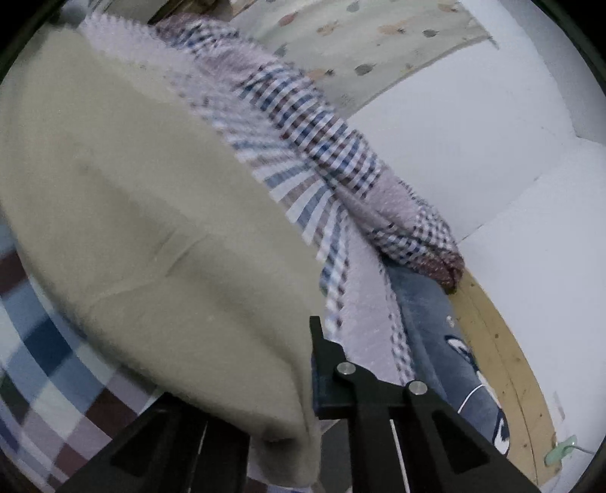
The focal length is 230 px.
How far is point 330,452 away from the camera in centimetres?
16.8

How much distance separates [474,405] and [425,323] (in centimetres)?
36.9

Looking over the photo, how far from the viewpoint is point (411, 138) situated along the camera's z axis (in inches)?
43.67

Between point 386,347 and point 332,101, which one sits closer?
point 386,347

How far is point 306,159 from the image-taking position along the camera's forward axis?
0.806m

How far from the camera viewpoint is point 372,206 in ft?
2.810

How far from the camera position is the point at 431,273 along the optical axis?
0.966 meters

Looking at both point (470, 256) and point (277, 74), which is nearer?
point (277, 74)

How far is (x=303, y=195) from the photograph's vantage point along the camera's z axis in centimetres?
56.6

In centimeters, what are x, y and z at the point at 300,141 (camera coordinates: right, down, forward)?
(0.3, -44.9, 78.5)

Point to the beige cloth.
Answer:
(151, 227)

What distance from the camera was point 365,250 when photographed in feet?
2.644

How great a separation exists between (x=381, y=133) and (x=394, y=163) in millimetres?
193

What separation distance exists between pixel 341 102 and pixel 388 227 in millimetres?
803

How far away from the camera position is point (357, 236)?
0.823 m

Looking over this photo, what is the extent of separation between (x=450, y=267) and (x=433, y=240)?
0.188 m

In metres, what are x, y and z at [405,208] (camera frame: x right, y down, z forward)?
(0.431, -0.220, 0.866)

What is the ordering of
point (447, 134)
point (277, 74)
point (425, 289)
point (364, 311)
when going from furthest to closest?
point (447, 134)
point (425, 289)
point (277, 74)
point (364, 311)
